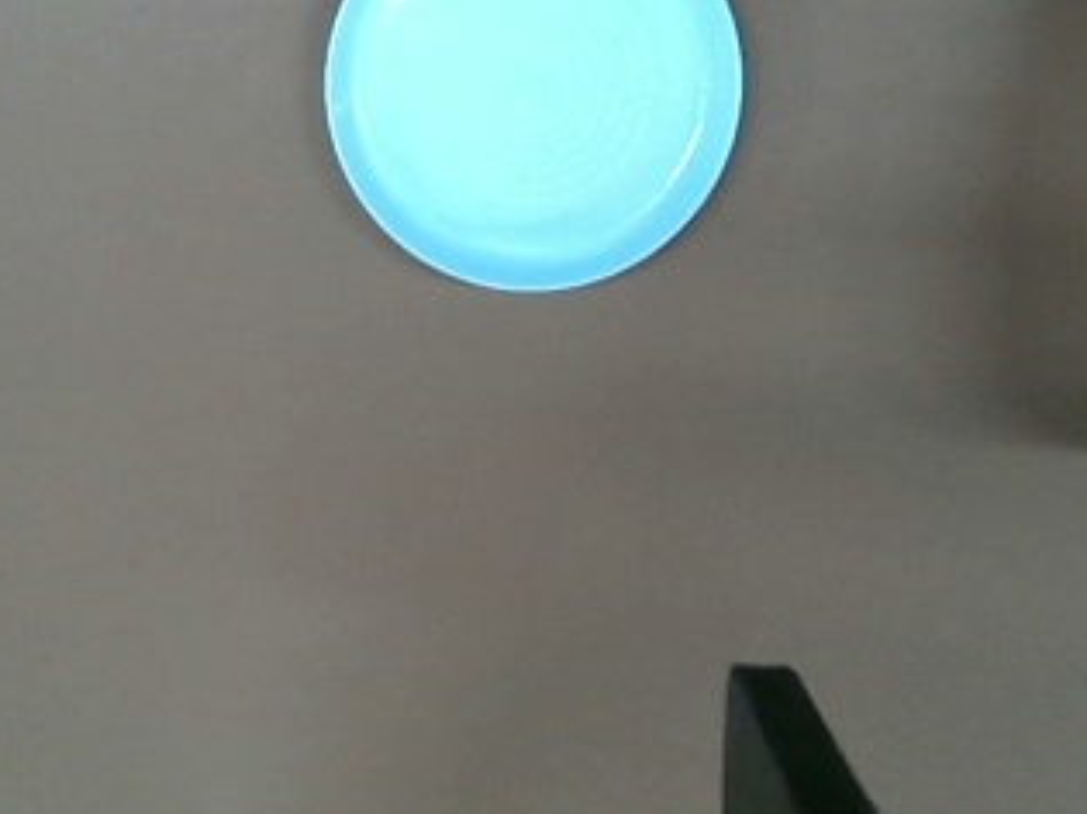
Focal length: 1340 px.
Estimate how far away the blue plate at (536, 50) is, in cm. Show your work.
Real size ≈ 18.6 cm
Opposite edges: (326, 84), (740, 84)
Apparent size = 740 - 326 = 414 px
Depth = focal length · real size / apparent size = 1340 · 18.6 / 414 = 60.2 cm
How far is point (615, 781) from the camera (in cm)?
66.7
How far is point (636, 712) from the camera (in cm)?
66.1
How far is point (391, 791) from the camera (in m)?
0.675
